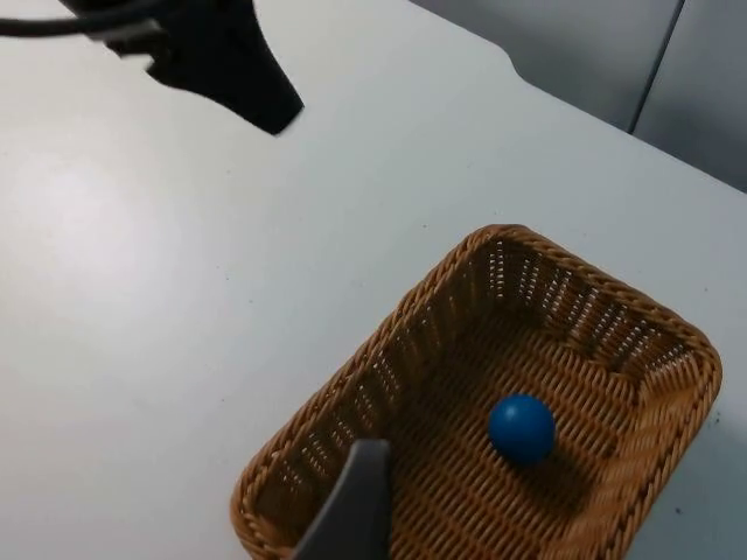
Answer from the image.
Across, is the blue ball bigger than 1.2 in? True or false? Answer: true
